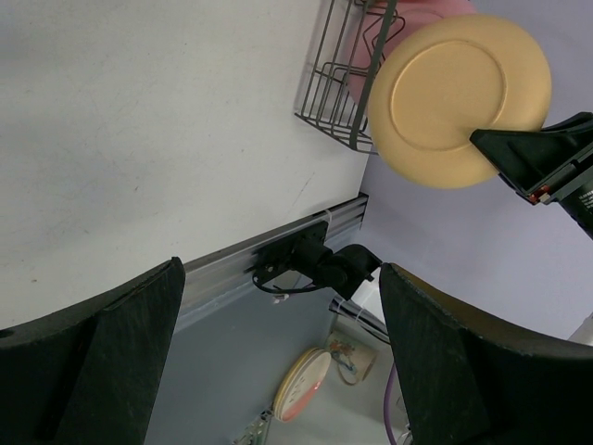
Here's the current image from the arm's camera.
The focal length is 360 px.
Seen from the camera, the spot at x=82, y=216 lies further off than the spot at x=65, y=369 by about 24.5 cm.
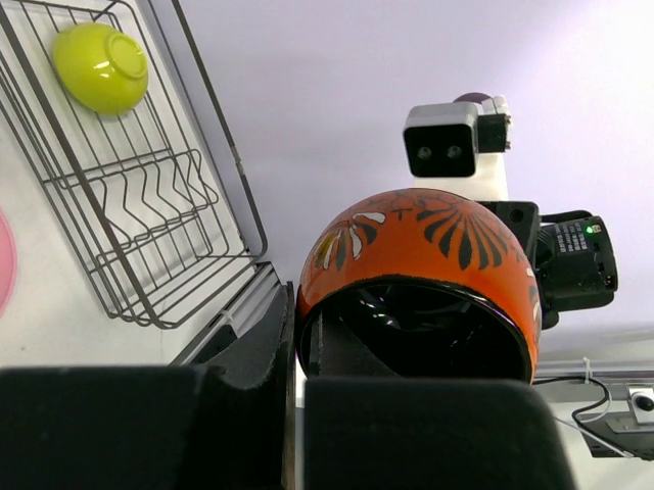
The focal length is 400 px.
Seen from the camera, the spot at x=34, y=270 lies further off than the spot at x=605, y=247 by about 15.5 cm.
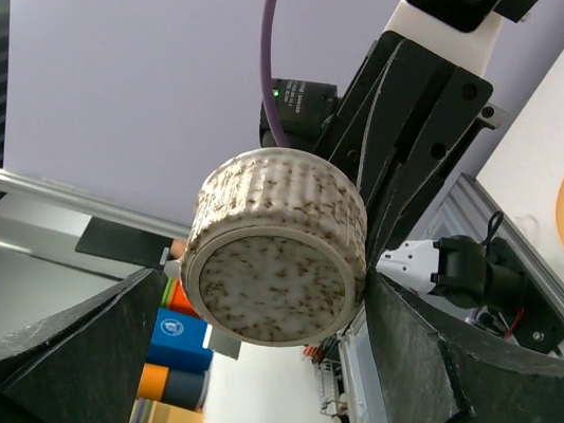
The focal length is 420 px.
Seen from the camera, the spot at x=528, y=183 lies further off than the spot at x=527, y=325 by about 9.8 cm.
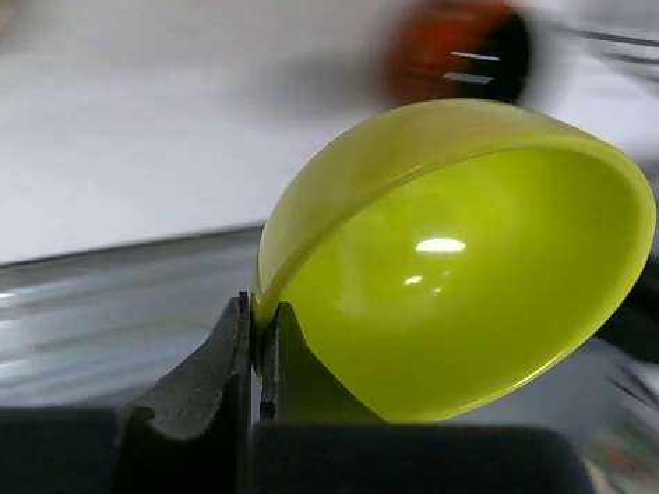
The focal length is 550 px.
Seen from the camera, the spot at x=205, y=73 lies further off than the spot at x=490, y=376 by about 7.7 cm.
